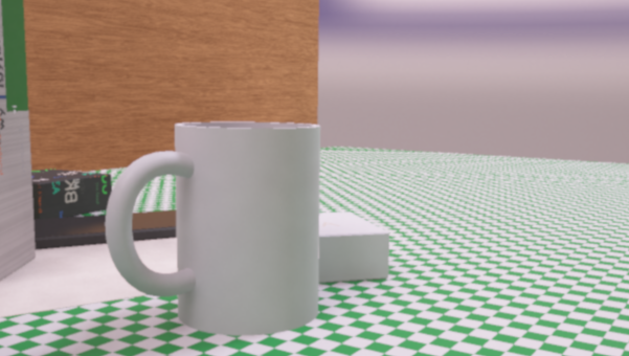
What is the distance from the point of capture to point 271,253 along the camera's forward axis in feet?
0.933

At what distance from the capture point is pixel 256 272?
283mm

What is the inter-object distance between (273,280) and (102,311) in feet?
0.294

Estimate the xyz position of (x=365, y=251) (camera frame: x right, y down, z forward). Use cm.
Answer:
(2.8, 4.1, 37.0)

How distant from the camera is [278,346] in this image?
27.4cm

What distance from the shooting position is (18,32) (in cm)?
39.0

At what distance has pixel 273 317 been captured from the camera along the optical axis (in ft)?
0.945

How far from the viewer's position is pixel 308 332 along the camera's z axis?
291mm

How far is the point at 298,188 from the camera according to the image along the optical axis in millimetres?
289

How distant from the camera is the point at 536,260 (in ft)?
1.394

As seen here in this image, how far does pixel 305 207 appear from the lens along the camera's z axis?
293 millimetres

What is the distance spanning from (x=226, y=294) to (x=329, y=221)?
12.9 cm

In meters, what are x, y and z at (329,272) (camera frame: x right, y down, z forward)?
(0.008, 0.052, 0.366)

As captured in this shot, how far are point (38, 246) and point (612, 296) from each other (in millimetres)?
346

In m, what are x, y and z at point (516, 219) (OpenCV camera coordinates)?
(0.172, 0.035, 0.570)
